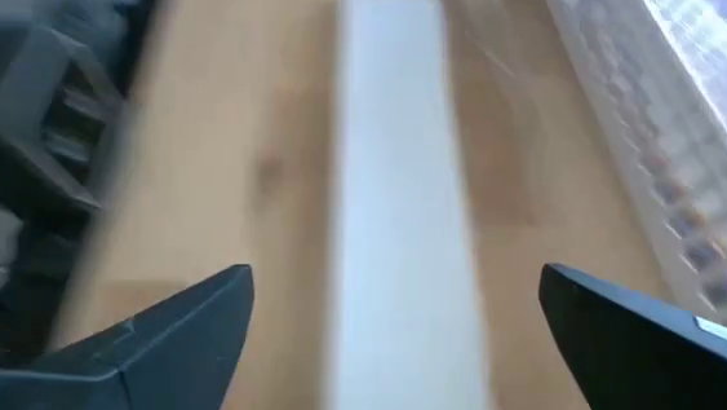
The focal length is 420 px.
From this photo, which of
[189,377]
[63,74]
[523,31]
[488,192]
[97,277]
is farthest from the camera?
[523,31]

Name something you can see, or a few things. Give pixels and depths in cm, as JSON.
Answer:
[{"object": "flat white cover strip", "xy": [394, 199], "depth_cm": 17.4}]

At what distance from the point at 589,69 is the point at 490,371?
0.568 ft

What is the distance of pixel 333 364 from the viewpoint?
0.14 m

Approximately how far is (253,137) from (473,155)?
0.322 feet

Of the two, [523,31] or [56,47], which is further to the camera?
[523,31]

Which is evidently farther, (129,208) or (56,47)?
(129,208)

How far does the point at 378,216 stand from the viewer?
170 millimetres

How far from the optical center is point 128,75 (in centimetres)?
19.4

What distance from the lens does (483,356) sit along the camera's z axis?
0.15m

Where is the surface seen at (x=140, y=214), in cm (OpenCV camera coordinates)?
(-8.6, 0.4, 15.9)

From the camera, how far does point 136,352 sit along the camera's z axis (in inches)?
2.38

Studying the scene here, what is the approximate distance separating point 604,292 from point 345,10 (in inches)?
7.96

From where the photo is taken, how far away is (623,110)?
0.21 meters

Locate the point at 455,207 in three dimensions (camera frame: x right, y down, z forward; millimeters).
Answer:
(38, 1, 176)

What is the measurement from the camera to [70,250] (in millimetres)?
145

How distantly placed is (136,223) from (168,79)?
0.07 meters

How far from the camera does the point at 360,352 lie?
0.14 m
